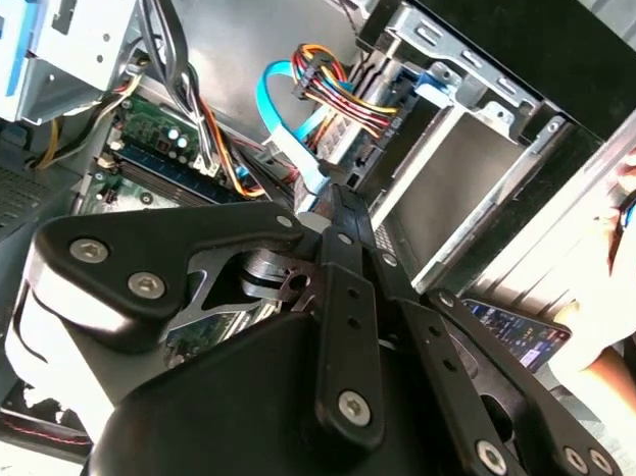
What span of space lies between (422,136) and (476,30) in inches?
2.22

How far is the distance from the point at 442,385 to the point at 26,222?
12.47 inches

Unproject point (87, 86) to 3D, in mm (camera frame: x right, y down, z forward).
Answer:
(-144, -95, 248)

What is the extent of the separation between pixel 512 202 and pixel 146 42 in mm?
223

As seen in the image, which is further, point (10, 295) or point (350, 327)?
point (10, 295)

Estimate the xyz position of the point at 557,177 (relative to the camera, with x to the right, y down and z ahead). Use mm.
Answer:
(121, -30, 203)

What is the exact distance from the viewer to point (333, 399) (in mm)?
64

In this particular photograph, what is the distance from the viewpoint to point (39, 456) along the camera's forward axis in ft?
0.99

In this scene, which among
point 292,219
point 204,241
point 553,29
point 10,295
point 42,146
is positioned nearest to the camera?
point 204,241

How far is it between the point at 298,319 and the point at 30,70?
187 millimetres

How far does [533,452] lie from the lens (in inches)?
3.32

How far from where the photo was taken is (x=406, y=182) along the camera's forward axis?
22.3cm

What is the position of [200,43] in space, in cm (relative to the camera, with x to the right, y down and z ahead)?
(-9.5, -15.8, 32.4)

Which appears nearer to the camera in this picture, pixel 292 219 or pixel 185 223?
pixel 185 223

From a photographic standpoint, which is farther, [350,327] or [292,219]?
[292,219]

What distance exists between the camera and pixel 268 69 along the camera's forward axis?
0.641 feet

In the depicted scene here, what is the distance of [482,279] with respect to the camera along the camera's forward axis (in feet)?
1.47

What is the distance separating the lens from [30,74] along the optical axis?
18.5cm

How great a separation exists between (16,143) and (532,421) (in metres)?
0.42

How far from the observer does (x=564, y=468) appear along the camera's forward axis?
3.02 inches

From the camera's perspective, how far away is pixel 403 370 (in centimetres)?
8.8

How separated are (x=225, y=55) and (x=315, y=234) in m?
0.26

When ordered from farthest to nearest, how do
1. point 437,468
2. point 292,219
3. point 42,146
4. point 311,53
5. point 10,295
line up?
point 42,146 > point 10,295 > point 311,53 > point 292,219 > point 437,468
